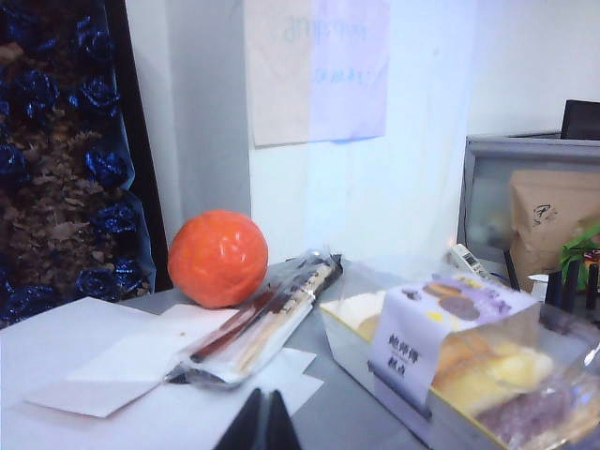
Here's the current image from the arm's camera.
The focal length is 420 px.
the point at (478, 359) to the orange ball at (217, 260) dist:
18.7 centimeters
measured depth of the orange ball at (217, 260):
30.6 centimeters
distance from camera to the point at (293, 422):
20.8 centimeters
